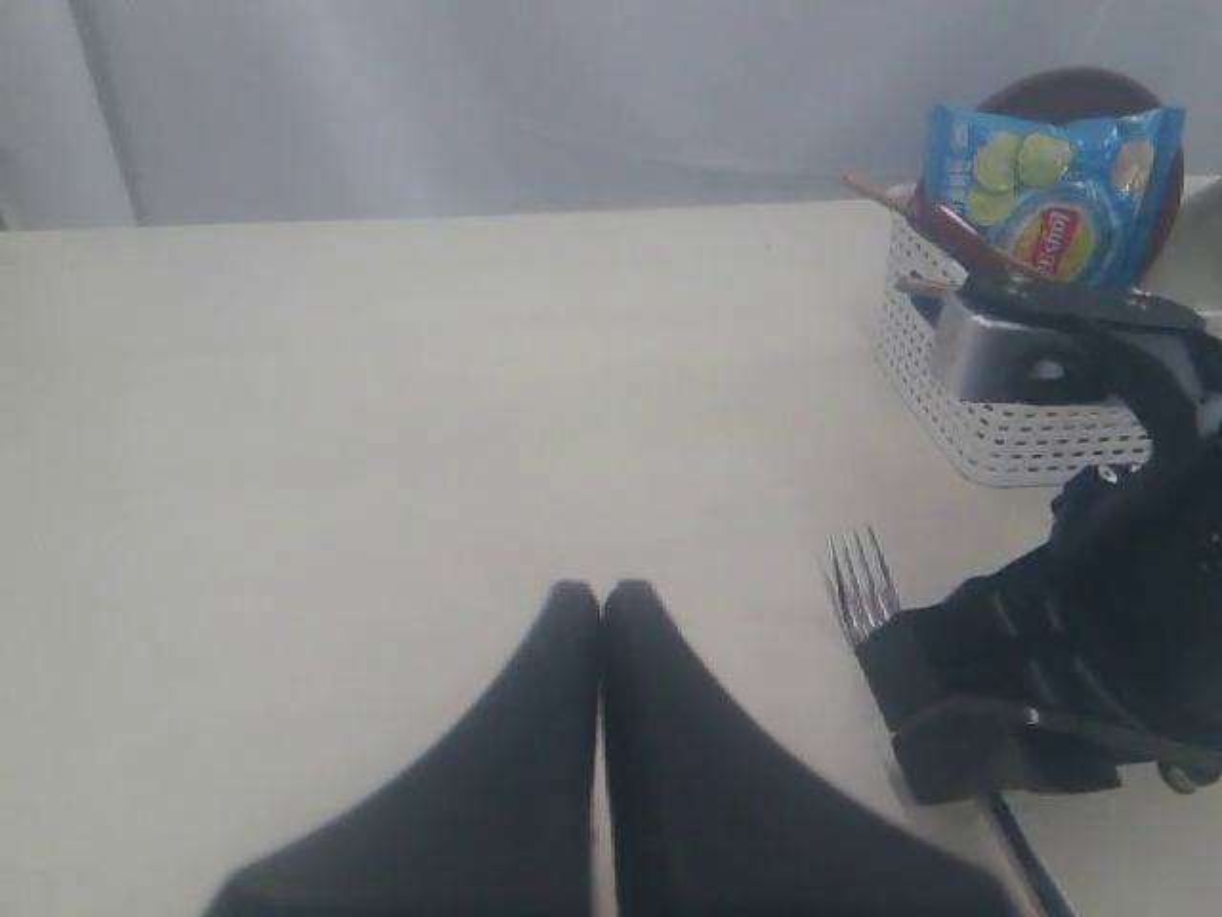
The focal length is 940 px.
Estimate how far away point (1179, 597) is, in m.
0.213
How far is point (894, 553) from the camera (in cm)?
39.4
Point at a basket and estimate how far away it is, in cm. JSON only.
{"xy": [1003, 444], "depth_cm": 41.7}
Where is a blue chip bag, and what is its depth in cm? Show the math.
Position in the image: (1066, 195)
Edges: (928, 194), (1161, 196)
Apparent size = √((1161 - 928)² + (196 - 194)²) = 233 px
Actual size ≈ 10.2 cm
Depth = focal length · actual size / apparent size = 940 · 10.2 / 233 = 41.2 cm
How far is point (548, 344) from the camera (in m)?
0.523
